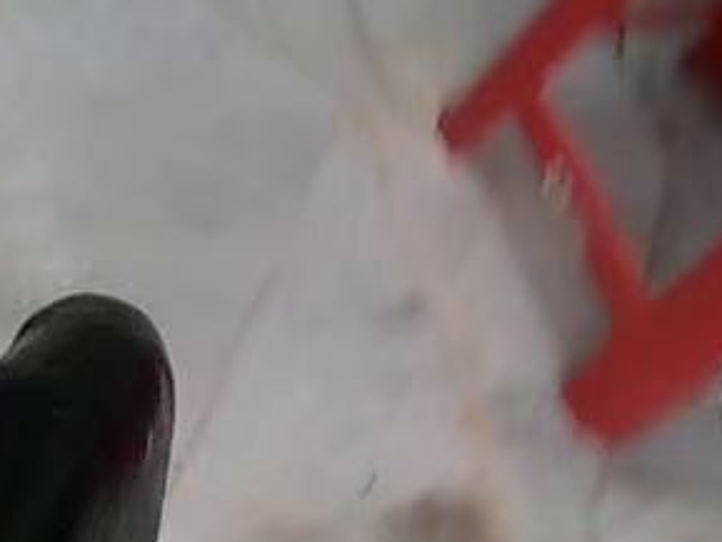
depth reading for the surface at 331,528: 74.5 centimeters
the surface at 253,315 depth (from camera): 80.3 centimeters
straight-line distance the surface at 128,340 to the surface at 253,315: 71.6 centimeters
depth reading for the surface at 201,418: 75.2 centimeters
